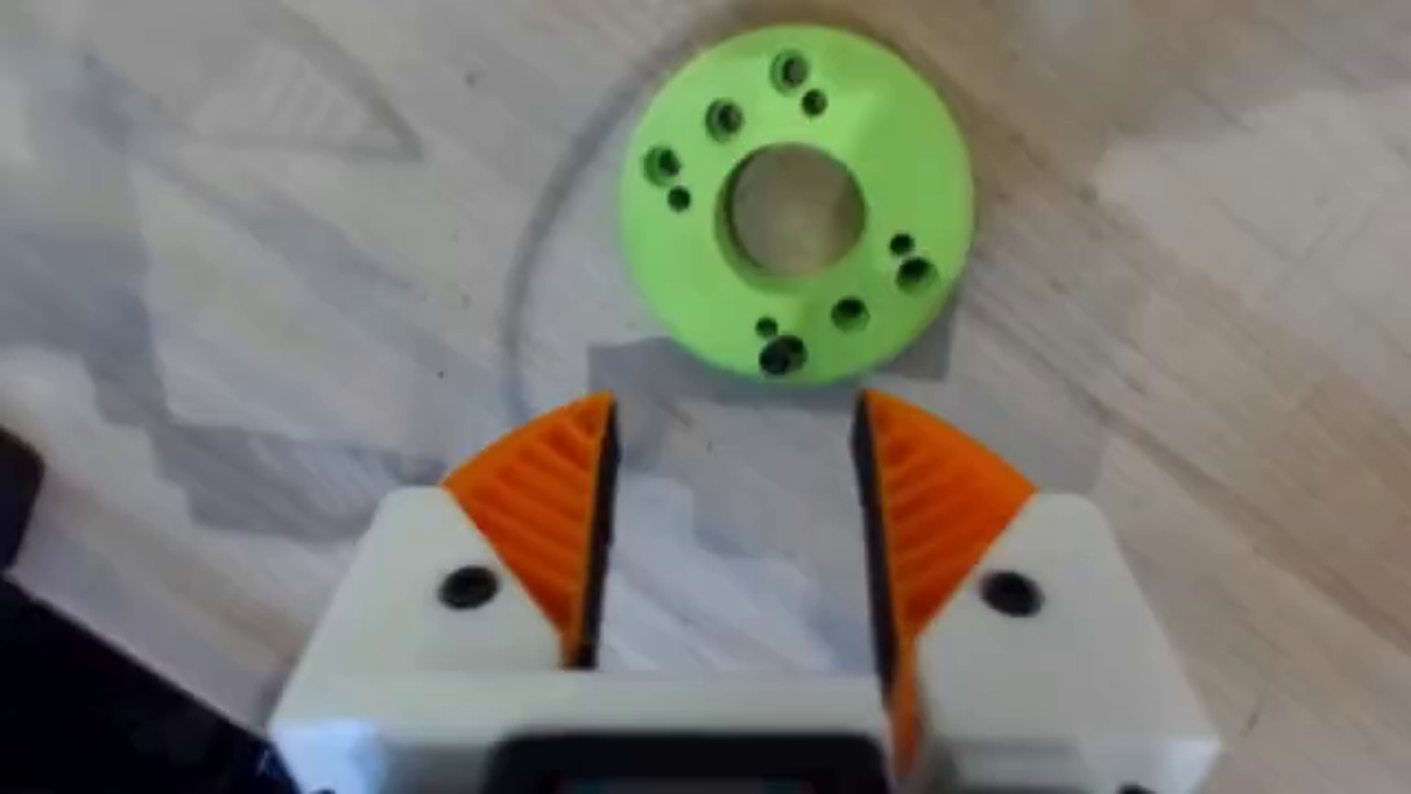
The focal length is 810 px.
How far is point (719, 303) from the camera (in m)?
0.212
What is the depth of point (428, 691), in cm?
12.3
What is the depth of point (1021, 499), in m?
0.169
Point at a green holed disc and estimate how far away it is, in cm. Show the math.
Position in the image: (790, 87)
Endpoints: (620, 205), (973, 205)
Span in pixels = 973 - 620 = 353 px
Actual span ≈ 8.8 cm
Depth = focal length × actual span / span in pixels = 810 × 8.8 / 353 = 20.2 cm
